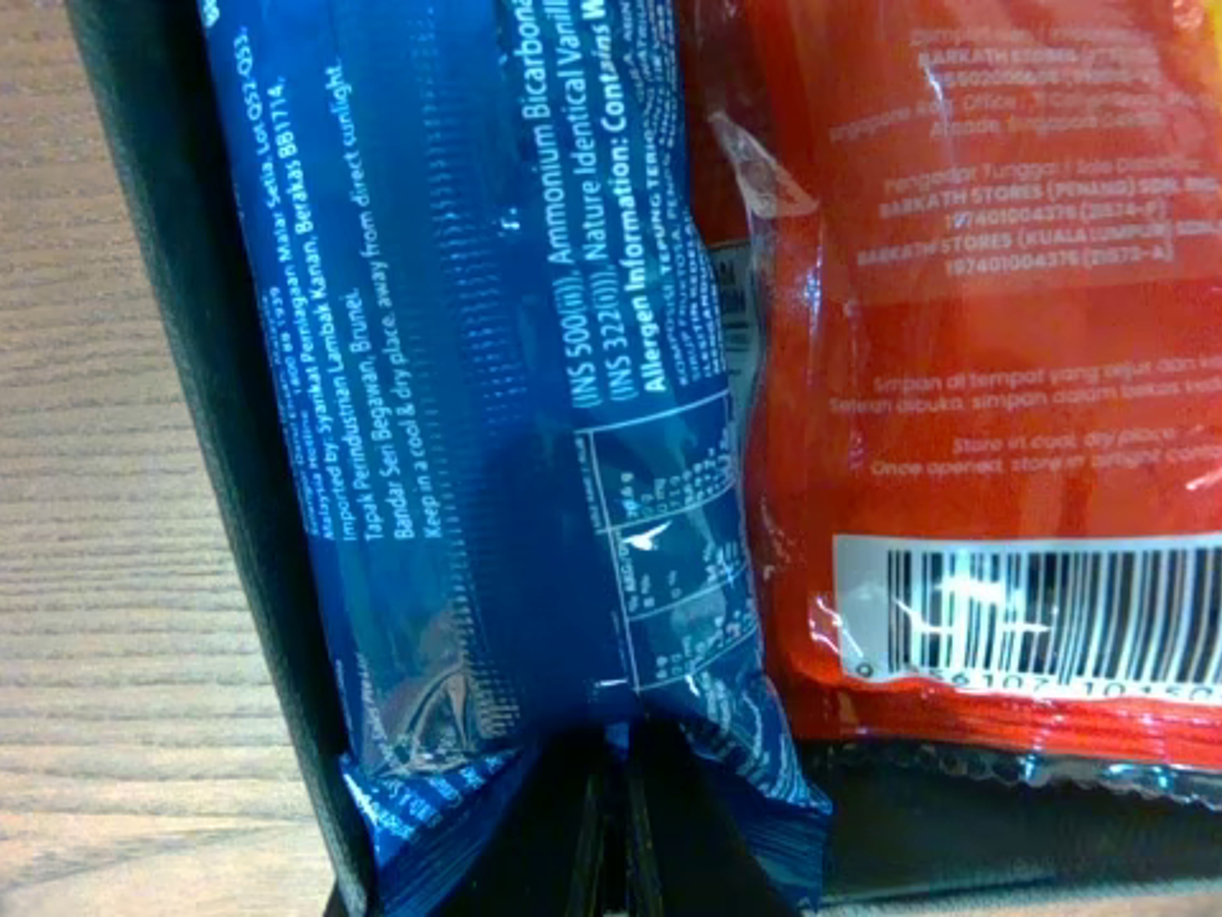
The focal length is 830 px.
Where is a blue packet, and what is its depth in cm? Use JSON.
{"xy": [454, 131], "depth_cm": 6.9}
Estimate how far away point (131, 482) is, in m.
0.160
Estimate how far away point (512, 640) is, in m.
0.078
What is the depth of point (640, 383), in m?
0.074
